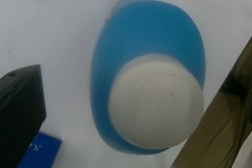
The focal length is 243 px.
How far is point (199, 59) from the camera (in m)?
0.104
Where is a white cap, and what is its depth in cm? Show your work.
Pixel: (156, 104)
Edges: (108, 101), (202, 101)
Apparent span = 202 - 108 = 94 px
Actual span: about 3.1 cm
Distance = focal length * actual span / apparent span = 243 * 3.1 / 94 = 8.0 cm
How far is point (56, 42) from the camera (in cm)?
26.4
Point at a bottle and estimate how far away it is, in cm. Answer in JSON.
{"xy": [148, 31], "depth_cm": 9.6}
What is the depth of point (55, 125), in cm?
29.2
